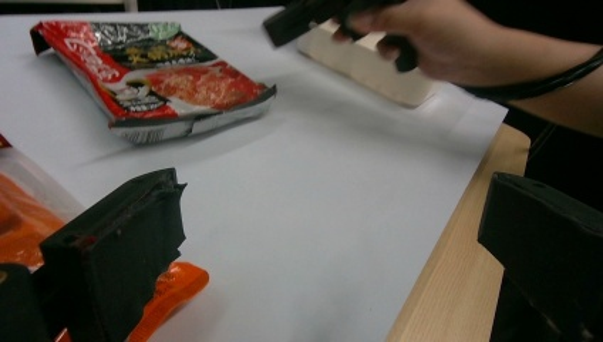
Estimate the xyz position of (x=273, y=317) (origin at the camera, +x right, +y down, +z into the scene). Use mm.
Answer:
(-15, 77, 163)

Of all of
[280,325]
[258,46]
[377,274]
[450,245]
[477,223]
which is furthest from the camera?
[258,46]

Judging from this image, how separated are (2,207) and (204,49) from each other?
25.0cm

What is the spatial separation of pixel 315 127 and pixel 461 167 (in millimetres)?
166

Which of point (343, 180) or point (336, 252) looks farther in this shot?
point (343, 180)

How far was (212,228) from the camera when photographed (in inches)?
7.72

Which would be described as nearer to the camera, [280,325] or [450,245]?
[280,325]

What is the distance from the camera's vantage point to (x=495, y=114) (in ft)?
1.601

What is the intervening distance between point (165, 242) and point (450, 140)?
374 millimetres

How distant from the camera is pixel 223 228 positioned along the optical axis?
0.651ft

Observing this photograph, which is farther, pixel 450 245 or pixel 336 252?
pixel 450 245

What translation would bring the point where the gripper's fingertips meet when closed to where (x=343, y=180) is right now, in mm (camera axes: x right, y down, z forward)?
(26, 0, 153)

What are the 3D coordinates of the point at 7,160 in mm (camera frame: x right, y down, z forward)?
(-186, -7, 195)

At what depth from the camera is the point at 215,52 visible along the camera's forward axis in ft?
1.351

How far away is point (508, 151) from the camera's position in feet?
1.427

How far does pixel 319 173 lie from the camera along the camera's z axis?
26.6 cm

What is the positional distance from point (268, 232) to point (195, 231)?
0.046 metres

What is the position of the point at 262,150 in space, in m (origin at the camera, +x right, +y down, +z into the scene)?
(-0.034, -0.018, 0.271)

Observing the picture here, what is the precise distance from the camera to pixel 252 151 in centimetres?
26.7

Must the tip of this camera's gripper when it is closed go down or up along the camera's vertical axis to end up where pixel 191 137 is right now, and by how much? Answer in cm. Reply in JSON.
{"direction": "up", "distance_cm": 3.6}

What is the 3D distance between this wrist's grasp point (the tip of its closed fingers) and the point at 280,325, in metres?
0.089

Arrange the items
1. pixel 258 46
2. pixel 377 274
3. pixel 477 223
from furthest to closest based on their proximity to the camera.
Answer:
pixel 258 46 → pixel 477 223 → pixel 377 274

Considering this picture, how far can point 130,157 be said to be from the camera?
22.5 cm

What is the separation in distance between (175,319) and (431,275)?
0.182 meters

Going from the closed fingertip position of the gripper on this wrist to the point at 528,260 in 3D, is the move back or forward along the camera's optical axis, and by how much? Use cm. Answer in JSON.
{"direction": "back", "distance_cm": 4.3}

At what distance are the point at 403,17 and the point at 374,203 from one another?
16.0 centimetres

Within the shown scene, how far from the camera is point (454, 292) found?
8.93 inches
